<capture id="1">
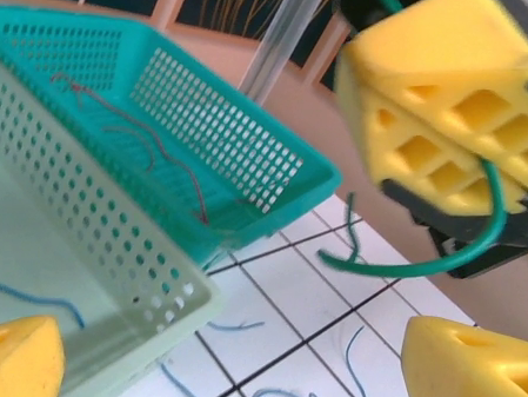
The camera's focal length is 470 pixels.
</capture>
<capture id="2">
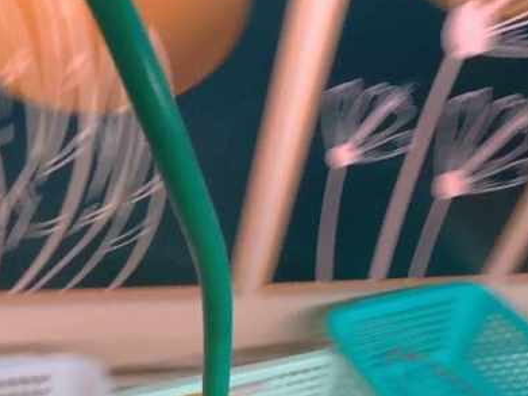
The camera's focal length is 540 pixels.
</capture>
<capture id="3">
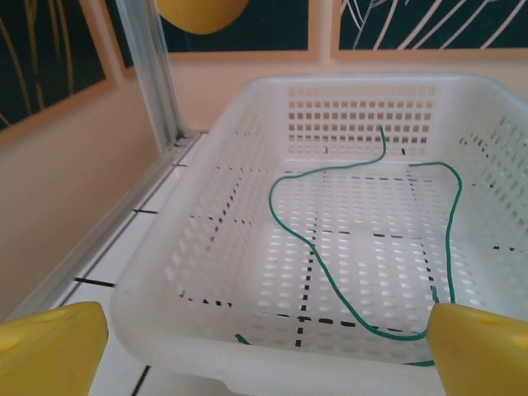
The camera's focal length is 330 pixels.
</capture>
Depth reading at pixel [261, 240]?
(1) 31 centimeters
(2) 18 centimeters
1
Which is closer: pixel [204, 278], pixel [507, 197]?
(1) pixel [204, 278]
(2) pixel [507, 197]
1
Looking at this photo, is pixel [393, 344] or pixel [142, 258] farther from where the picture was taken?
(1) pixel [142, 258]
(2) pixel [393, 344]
2
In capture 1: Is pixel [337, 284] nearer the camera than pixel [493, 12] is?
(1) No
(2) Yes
1
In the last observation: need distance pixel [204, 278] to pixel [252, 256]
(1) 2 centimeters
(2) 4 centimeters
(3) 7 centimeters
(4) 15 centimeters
3
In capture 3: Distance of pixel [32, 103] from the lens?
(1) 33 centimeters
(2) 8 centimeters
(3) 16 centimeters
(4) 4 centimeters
1
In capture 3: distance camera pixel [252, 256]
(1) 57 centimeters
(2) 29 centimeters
2
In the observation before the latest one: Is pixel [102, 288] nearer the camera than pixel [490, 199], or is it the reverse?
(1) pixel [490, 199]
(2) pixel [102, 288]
2
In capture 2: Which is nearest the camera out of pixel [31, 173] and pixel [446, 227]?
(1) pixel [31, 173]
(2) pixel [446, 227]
1
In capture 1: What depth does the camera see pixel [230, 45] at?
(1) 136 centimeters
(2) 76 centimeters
2
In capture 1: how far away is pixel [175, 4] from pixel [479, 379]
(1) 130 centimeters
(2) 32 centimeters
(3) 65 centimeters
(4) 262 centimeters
3
